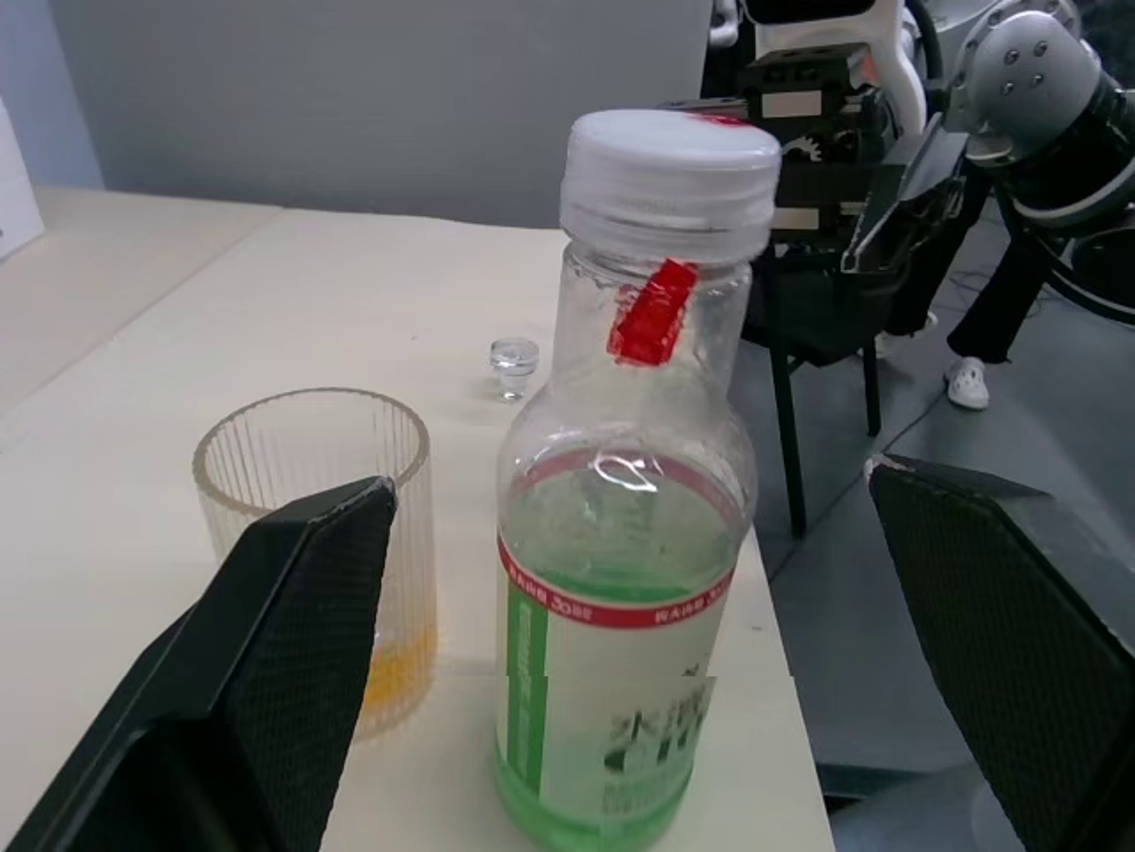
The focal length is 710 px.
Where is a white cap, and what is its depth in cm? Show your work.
Location: (660, 185)
Endpoints: (566, 173), (773, 199)
Size in the image = sqrt((773 - 566)^2 + (199 - 173)^2) = 209 px
Physical size ≈ 3.9 cm
Depth = focal length * physical size / size in the image = 710 * 3.9 / 209 = 13.2 cm
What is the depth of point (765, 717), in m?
0.255
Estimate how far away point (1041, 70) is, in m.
0.281
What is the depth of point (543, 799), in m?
0.200
